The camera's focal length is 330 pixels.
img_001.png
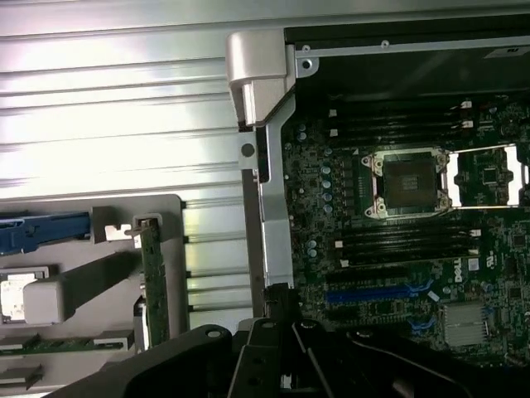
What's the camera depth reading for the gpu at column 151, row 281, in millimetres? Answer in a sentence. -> The camera sees the gpu at column 151, row 281 at a depth of 302 mm.
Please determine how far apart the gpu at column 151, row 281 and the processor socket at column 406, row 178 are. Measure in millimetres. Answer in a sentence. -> The distance from the gpu at column 151, row 281 to the processor socket at column 406, row 178 is 283 mm.
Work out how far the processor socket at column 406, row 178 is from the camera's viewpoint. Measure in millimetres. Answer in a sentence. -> The depth of the processor socket at column 406, row 178 is 355 mm.
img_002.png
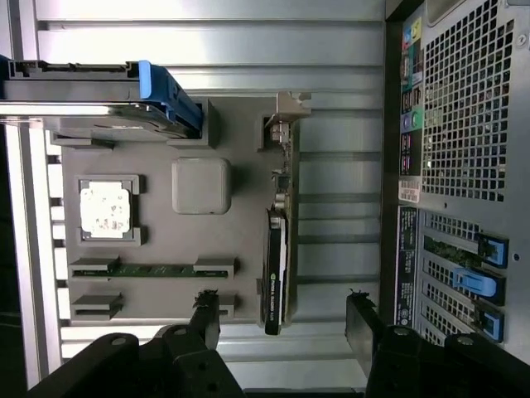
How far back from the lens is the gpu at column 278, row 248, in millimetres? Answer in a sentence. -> The gpu at column 278, row 248 appears at a camera distance of 234 mm.
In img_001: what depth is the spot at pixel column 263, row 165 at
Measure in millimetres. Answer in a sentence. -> From the lens, the spot at pixel column 263, row 165 is about 220 mm away.
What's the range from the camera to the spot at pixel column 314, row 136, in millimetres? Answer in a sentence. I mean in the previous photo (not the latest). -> The camera sees the spot at pixel column 314, row 136 at a depth of 353 mm.
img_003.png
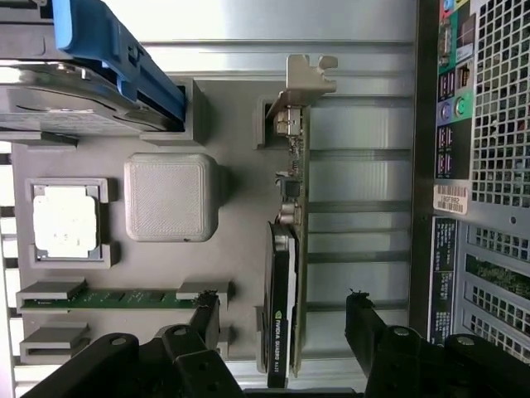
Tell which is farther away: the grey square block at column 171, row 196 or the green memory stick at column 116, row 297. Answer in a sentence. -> Comparing the grey square block at column 171, row 196 with the green memory stick at column 116, row 297, the object at greater depth is the green memory stick.
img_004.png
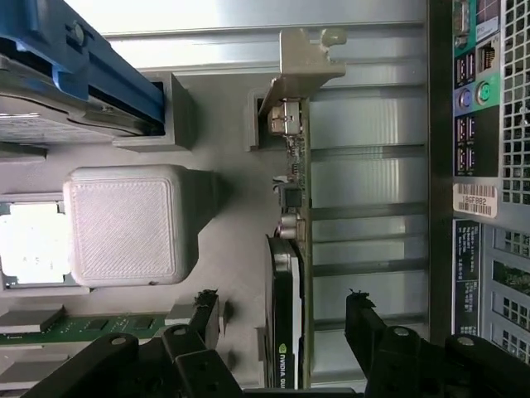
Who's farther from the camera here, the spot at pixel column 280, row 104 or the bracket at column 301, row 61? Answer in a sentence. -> Of the spot at pixel column 280, row 104 and the bracket at column 301, row 61, the more remote from the camera is the spot at pixel column 280, row 104.
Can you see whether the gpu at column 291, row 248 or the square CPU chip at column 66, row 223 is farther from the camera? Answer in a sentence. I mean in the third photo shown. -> Out of the gpu at column 291, row 248 and the square CPU chip at column 66, row 223, the one further from the camera is the square CPU chip.
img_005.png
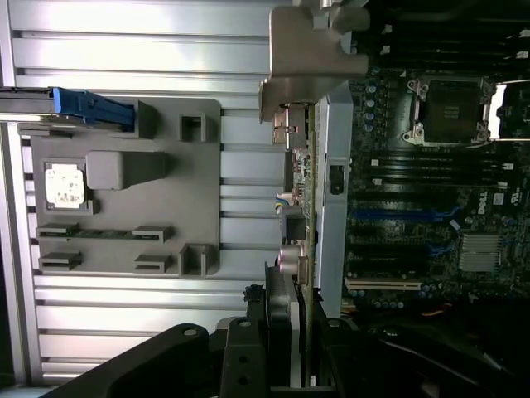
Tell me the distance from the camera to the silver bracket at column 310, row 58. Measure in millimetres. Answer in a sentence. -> The estimated depth of the silver bracket at column 310, row 58 from the camera is 85 mm.
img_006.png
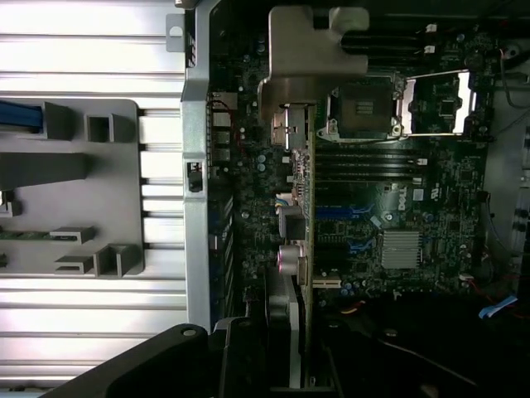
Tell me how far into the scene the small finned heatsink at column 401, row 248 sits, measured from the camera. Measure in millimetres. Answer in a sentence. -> From the viewpoint of this photo, the small finned heatsink at column 401, row 248 is 376 mm away.
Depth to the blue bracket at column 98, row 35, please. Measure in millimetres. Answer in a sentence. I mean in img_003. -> The distance from the camera to the blue bracket at column 98, row 35 is 87 mm.
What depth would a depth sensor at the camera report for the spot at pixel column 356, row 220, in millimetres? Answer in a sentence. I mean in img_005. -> The range from the camera to the spot at pixel column 356, row 220 is 377 mm.
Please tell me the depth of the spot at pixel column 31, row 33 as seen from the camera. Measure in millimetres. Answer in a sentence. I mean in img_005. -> The spot at pixel column 31, row 33 is at a depth of 363 mm.
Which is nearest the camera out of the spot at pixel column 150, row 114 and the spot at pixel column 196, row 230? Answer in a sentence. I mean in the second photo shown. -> The spot at pixel column 150, row 114 and the spot at pixel column 196, row 230 differ in depth, and the closer of them is the spot at pixel column 150, row 114.
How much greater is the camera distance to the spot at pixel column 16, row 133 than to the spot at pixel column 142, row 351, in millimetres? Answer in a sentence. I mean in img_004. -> Subtracting the depth of the spot at pixel column 142, row 351 from that of the spot at pixel column 16, row 133 gives 49 mm.
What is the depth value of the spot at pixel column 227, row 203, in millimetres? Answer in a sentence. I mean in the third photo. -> The range from the camera to the spot at pixel column 227, row 203 is 245 mm.
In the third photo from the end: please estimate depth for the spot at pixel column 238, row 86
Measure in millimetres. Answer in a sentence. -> From the lens, the spot at pixel column 238, row 86 is about 209 mm away.
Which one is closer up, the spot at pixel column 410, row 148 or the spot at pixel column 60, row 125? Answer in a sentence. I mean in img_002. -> Comparing how far the spot at pixel column 410, row 148 and the spot at pixel column 60, row 125 are from the camera, the nearer is the spot at pixel column 60, row 125.
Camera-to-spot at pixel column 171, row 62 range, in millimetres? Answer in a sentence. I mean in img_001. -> Measured from the camera, the spot at pixel column 171, row 62 is 364 mm away.
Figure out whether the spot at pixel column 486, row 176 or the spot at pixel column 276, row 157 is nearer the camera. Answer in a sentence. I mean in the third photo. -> When the spot at pixel column 276, row 157 and the spot at pixel column 486, row 176 are compared by distance to the camera, the closer is the spot at pixel column 486, row 176.
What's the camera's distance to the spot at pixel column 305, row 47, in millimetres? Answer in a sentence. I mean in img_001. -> The camera sees the spot at pixel column 305, row 47 at a depth of 204 mm.
